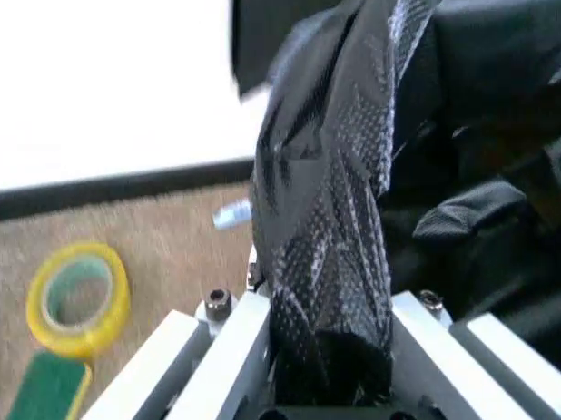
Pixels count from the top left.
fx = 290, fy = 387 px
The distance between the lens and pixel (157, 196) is 52.8 centimeters.
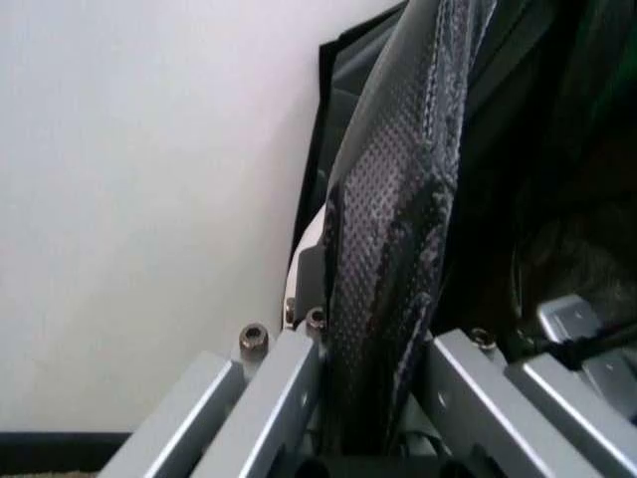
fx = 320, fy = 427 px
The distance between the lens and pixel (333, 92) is 31.1 centimeters.
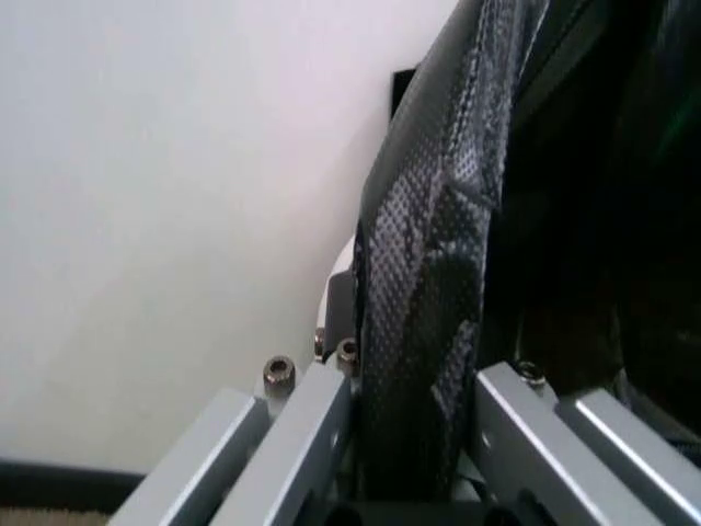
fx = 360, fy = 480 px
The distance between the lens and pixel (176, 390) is 39.2 centimeters.
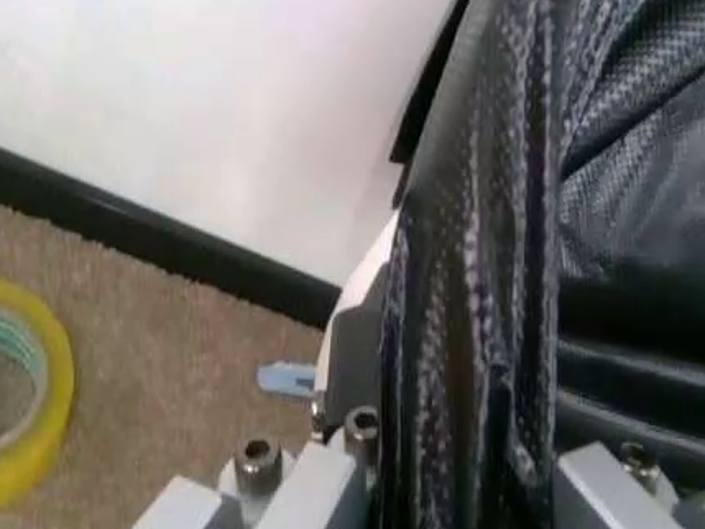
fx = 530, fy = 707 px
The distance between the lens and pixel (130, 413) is 43.6 centimeters.
